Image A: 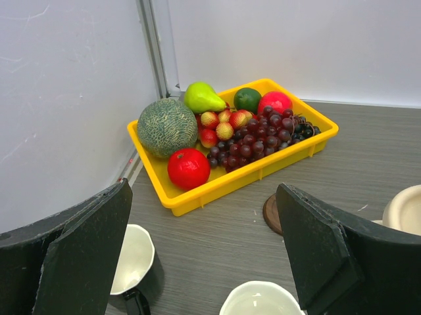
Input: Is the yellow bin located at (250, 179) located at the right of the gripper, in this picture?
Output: Yes
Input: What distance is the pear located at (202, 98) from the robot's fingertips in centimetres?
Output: 39.7 cm
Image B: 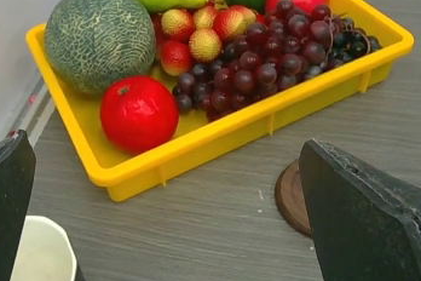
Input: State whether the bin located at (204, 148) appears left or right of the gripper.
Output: Right
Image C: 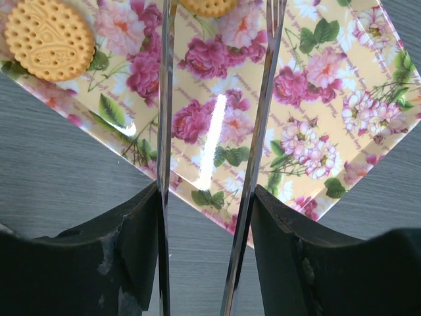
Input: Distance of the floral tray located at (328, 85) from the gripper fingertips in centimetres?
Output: 14.7 cm
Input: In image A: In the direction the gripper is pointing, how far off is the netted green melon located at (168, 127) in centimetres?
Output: 26.1 cm
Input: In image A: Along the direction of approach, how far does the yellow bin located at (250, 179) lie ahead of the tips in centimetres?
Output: 19.4 cm
